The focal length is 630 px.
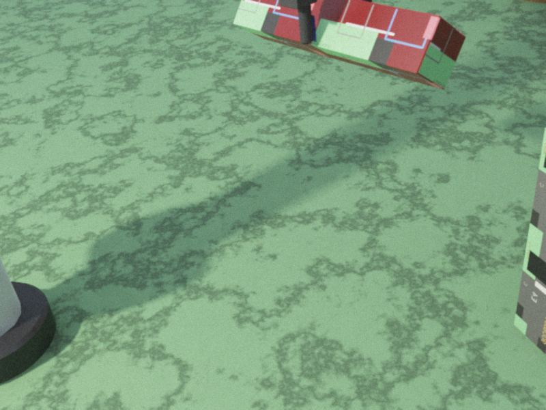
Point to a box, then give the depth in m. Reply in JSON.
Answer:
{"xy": [364, 36], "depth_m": 0.460}

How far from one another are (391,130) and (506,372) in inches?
17.93

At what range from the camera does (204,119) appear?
39.84 inches

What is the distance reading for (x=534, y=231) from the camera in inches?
20.41

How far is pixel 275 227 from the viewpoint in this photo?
0.75 meters

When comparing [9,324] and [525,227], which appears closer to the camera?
[9,324]

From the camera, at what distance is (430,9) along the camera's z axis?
4.401 ft

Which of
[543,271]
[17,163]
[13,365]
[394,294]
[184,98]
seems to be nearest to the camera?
[543,271]

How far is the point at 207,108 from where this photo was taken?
1047mm

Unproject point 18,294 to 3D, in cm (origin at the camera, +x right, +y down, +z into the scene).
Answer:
(-26.0, 9.1, 64.2)

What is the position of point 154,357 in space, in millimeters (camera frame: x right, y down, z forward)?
(-113, 145, 598)

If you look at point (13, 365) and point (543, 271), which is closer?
point (543, 271)

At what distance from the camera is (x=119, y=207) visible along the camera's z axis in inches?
32.40

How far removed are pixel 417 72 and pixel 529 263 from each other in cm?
21.5

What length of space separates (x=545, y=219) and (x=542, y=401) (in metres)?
0.15

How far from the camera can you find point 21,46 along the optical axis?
1415mm

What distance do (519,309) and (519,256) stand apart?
0.356 feet

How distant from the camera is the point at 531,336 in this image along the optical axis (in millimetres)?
566
